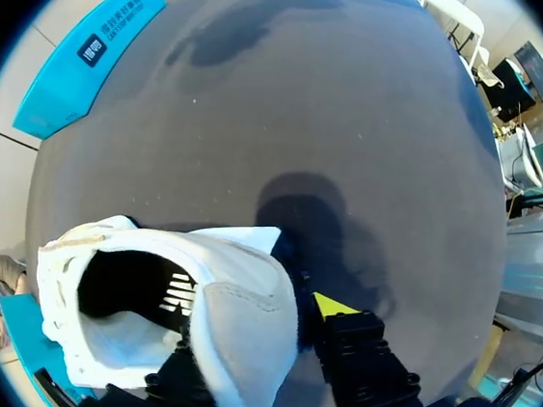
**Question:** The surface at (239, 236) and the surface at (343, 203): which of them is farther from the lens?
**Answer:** the surface at (343, 203)

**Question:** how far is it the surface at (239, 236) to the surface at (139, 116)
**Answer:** 201 mm

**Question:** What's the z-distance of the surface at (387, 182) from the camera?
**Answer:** 153 mm

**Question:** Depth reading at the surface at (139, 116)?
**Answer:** 192 mm

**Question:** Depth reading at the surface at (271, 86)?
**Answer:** 179 mm

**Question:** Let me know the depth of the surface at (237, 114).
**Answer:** 176 mm

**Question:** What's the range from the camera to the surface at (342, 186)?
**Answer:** 156 mm

